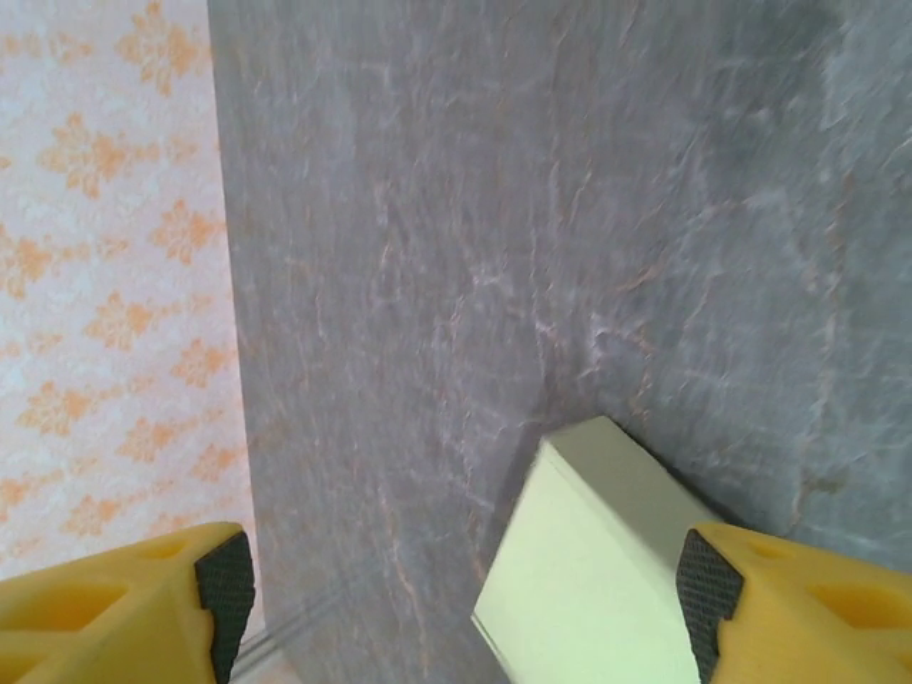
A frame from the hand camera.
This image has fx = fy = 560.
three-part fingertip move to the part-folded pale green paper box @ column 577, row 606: right: 5 cm, down: 14 cm, forward: 9 cm
